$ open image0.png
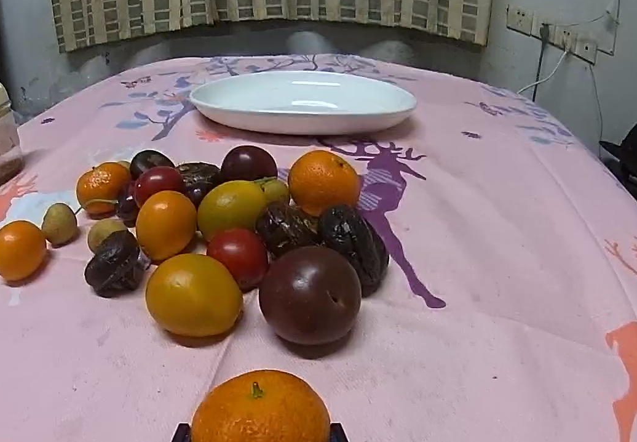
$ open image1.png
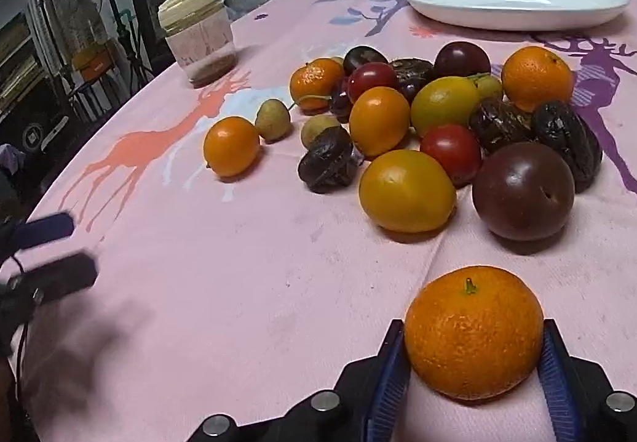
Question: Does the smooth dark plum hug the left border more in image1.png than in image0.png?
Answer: No.

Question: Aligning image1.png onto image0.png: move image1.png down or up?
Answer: Down.

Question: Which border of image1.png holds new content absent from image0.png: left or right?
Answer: Left.

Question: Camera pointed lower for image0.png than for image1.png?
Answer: No.

